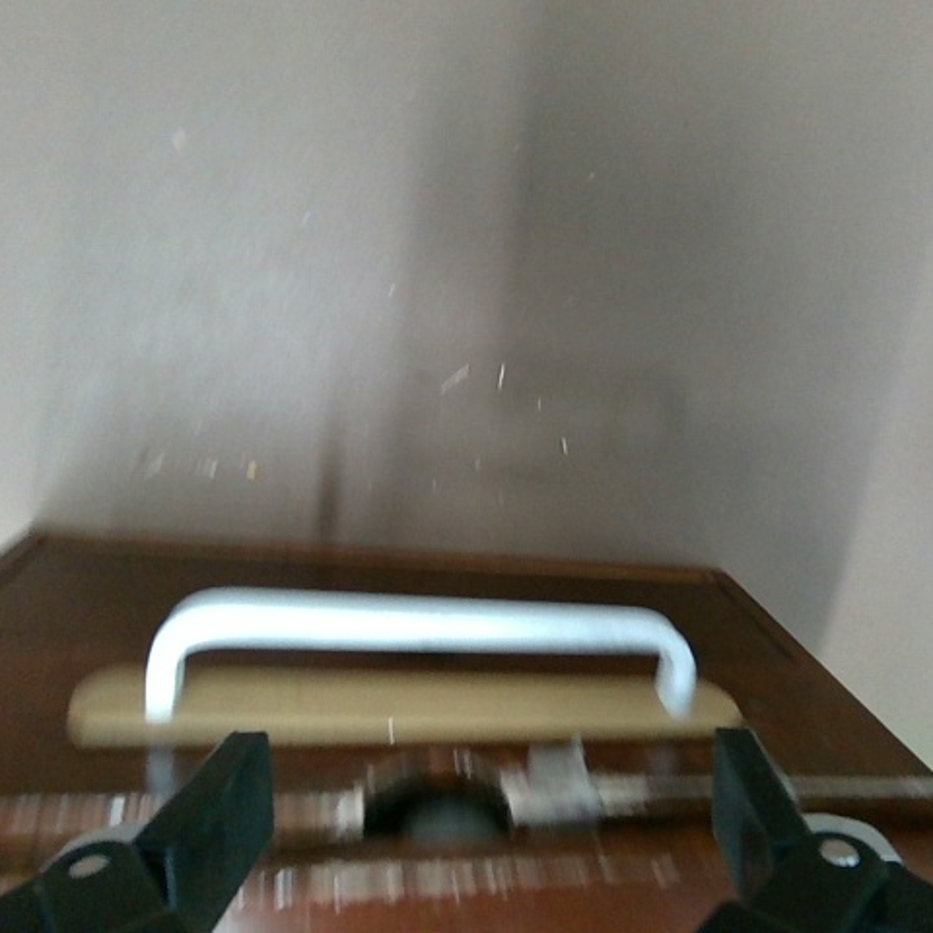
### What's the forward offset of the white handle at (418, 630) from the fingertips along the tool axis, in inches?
Around 2.7 in.

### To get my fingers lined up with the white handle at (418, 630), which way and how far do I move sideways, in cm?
Left: 2.7 cm.

